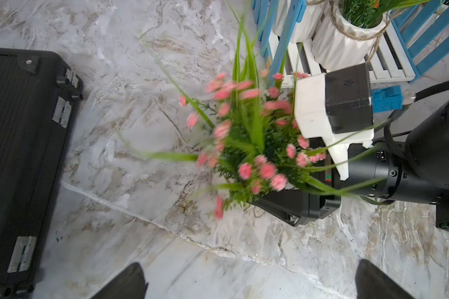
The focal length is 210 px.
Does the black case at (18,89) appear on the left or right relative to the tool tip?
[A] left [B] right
A
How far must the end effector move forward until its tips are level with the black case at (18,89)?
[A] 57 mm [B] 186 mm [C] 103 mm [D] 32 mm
B
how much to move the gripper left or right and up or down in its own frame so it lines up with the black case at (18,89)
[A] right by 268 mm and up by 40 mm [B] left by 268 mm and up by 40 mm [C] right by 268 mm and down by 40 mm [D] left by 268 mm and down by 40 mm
B
